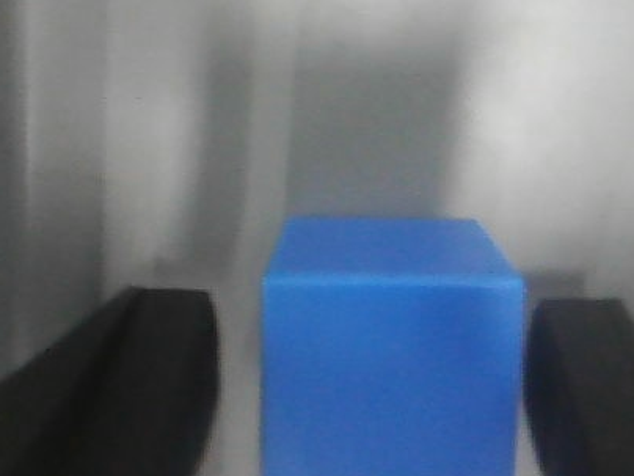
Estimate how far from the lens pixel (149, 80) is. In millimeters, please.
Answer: Around 131 mm
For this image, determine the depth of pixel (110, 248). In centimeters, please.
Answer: Around 13.9 cm
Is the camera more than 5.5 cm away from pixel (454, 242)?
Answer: Yep
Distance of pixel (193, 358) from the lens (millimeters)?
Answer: Around 107 mm
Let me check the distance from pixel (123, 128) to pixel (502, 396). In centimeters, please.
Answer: Around 7.6 cm
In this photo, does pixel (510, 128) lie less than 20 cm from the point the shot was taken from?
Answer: Yep
